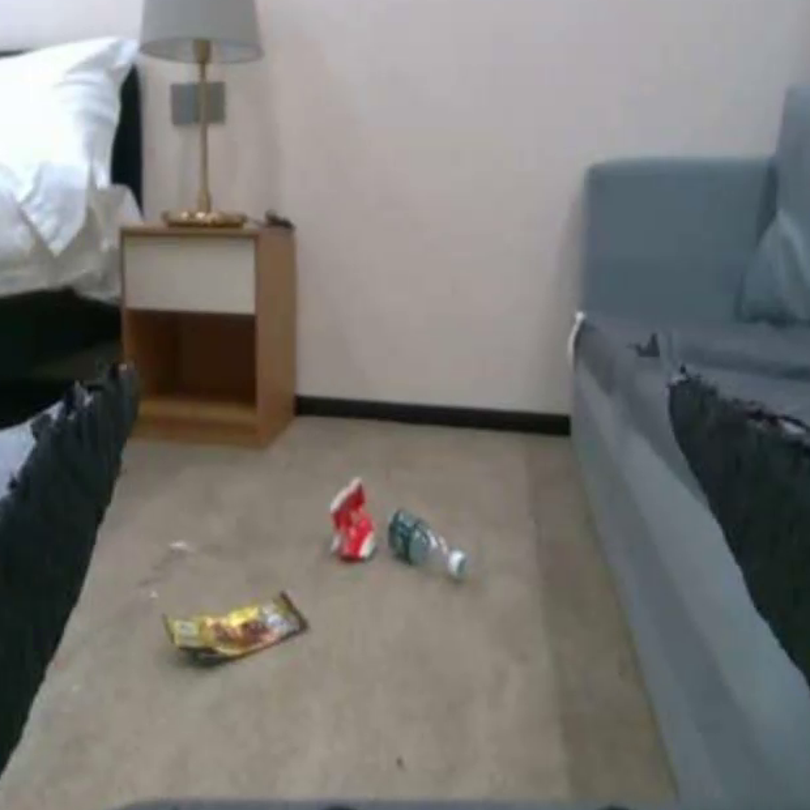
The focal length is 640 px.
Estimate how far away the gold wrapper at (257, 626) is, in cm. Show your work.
Actual span ≈ 20.7 cm
Edges: (172, 644), (305, 617)
Span in the image = √((305 - 172)² + (644 - 617)²) = 136 px
Distance from the camera = focal length · actual span / span in the image = 640 · 20.7 / 136 = 97.4 cm
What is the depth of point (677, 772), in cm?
67.7
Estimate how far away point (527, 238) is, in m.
1.807
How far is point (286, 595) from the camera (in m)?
1.036
